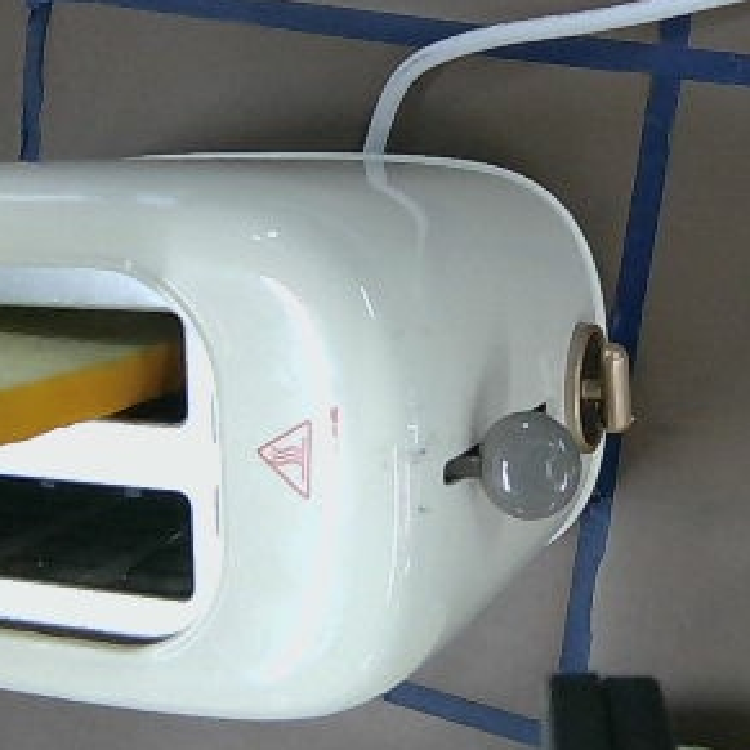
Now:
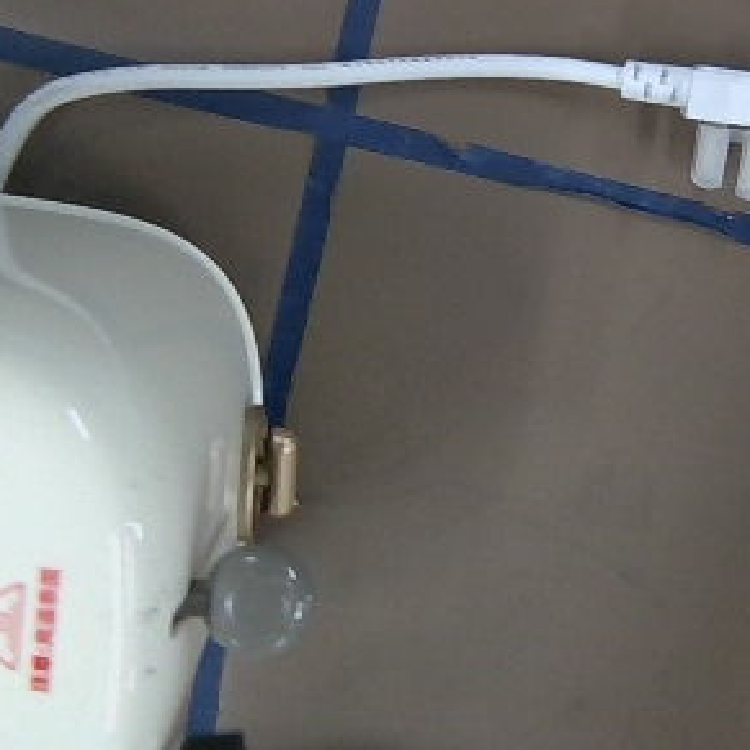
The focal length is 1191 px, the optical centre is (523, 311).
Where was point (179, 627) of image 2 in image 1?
[455, 481]
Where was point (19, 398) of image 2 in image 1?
[305, 261]
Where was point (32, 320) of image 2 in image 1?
[327, 204]
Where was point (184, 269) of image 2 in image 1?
[523, 201]
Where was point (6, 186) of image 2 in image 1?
[386, 148]
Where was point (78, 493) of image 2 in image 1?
[351, 342]
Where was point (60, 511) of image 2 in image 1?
[337, 357]
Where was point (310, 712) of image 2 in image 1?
[679, 648]
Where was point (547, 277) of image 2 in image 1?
out of view
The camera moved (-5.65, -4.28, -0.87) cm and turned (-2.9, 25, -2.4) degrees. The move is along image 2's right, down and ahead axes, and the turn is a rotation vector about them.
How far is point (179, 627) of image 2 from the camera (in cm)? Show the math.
Match in image 1: (455, 481)
Lens distortion: small
Corrected for the turn = (455, 481) rotated by (2.9, -25, 2.4) degrees = (-122, 422)
Parallax in x = -122 - 179 = -301 px
Pixels from centre = -122 - 523 = -645 px
Depth = (focal length · move right - pixels from centre · move ahead) / parallax = (1191 · (-5.65) - (-645) · (-0.87)) / (-301) = (-6729.15 - 561.15) / (-301) = -7290.3 / (-301) = 24.2 cm
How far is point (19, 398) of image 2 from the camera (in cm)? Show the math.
Match in image 1: (305, 261)
Lens distortion: small
Corrected for the turn = (305, 261) rotated by (2.9, -25, 2.4) degrees = (-320, 159)
Parallax in x = -320 - 19 = -339 px
Pixels from centre = -320 - 523 = -843 px
Depth = (focal length · move right - pixels from centre · move ahead) / parallax = (1191 · (-5.65) - (-843) · (-0.87)) / (-339) = (-6729.15 - 733.41) / (-339) = -7462.56 / (-339) = 22.0 cm
